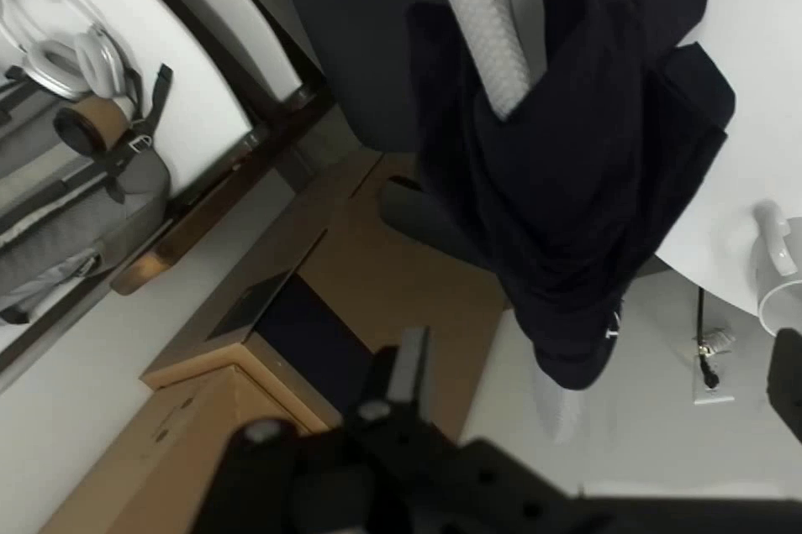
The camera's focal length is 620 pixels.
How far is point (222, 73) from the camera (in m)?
0.996
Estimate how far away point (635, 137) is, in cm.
28.6
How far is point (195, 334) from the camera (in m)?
1.215
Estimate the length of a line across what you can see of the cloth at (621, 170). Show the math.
Real span ≈ 14.3 cm
Edges: (447, 207), (719, 150)
Apparent span = √((719 − 447)² + (207 − 150)²) = 278 px
